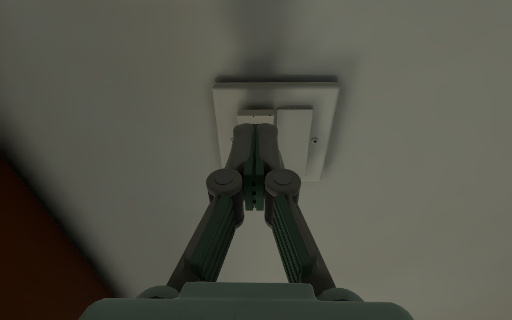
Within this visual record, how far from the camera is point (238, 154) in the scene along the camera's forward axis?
0.116 meters

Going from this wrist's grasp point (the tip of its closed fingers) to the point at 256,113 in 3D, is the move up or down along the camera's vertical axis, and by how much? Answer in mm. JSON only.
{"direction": "up", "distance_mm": 28}

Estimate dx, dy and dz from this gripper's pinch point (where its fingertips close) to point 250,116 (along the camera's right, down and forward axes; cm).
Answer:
(-0.3, -2.6, 2.8)

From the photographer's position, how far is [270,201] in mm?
102

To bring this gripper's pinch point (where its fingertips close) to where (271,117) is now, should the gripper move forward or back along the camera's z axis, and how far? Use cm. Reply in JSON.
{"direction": "forward", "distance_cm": 2.8}

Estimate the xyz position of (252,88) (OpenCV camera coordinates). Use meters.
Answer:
(-0.002, -0.047, 0.164)

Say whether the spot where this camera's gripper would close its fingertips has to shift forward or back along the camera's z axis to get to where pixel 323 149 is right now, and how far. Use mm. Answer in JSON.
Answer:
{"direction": "forward", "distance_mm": 56}

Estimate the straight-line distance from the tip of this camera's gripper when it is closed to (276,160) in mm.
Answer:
25

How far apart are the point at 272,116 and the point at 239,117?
22mm

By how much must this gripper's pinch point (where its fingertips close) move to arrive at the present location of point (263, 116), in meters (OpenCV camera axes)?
(0.005, -0.026, 0.028)

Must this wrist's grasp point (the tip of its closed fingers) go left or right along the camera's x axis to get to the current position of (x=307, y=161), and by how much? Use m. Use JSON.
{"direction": "right", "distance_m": 0.042}

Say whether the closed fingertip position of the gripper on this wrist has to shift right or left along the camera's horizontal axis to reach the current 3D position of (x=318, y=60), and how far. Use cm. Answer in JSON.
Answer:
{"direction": "right", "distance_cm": 4.1}

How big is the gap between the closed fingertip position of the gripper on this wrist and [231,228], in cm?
4.8

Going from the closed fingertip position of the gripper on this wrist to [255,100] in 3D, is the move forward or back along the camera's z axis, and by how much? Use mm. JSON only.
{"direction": "forward", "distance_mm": 32}

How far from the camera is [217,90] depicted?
0.164m

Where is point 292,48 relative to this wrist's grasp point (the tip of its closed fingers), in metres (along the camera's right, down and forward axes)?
(0.023, -0.068, 0.020)

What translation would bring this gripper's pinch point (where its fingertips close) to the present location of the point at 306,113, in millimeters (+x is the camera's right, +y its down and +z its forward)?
(35, -29, 33)

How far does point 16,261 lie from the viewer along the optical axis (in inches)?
8.62
